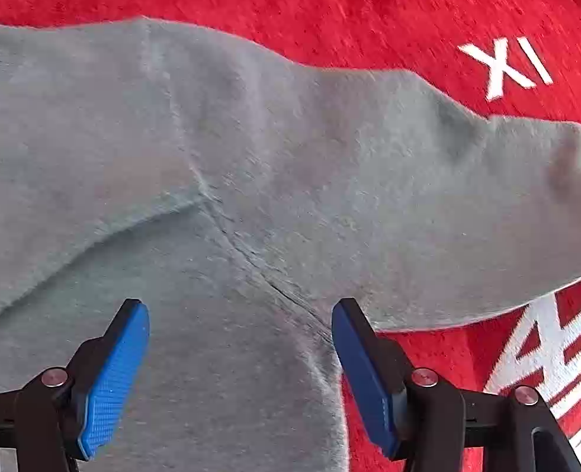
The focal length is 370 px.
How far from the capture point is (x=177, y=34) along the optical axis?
0.169 m

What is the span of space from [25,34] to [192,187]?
0.478ft

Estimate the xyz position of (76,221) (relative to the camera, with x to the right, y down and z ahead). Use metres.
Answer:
(-0.088, -0.005, 0.134)

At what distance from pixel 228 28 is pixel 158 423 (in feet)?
0.698

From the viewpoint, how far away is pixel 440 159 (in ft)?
0.636

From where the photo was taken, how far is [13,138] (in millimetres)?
139

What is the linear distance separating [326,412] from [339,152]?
11.8cm

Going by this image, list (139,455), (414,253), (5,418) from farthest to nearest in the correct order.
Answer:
1. (414,253)
2. (139,455)
3. (5,418)

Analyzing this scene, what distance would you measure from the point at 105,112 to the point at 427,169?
169 mm

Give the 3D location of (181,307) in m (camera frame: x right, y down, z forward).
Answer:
(-0.043, 0.029, 0.142)

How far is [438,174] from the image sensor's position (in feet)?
0.630

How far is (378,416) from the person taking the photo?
0.077m

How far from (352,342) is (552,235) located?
19.0cm

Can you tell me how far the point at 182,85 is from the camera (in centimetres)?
16.5

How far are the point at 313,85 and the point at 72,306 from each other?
0.525 ft

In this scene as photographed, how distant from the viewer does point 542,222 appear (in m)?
0.203

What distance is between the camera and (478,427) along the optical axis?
0.070m

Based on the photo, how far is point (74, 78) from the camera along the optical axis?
0.153m

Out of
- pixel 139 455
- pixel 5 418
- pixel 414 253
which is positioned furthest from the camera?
pixel 414 253

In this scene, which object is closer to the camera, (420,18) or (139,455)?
(139,455)

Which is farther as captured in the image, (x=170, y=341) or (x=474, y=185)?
(x=474, y=185)

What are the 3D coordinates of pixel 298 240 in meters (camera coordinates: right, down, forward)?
(0.004, 0.002, 0.160)

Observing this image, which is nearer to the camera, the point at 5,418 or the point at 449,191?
the point at 5,418
